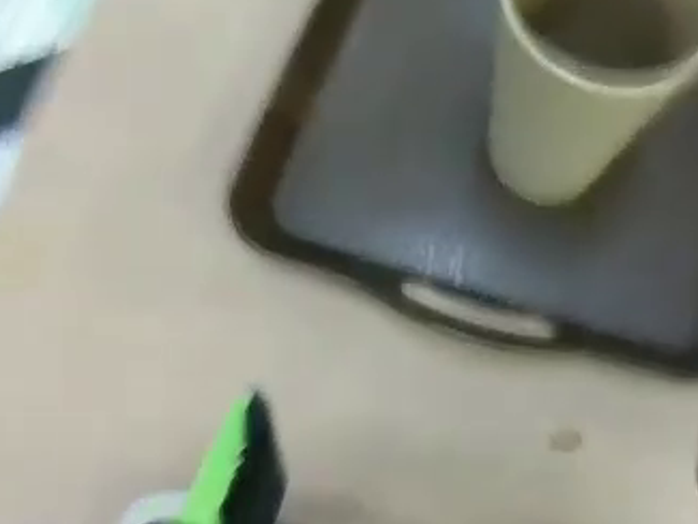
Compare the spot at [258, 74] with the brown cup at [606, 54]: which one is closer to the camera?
The brown cup at [606, 54]
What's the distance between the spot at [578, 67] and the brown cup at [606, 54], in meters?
0.024 m
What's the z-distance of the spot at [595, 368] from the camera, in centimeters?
39.5 cm
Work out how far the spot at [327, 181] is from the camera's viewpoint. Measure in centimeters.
43.1 cm
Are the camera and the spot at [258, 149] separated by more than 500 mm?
No
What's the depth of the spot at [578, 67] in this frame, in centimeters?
38.7 cm
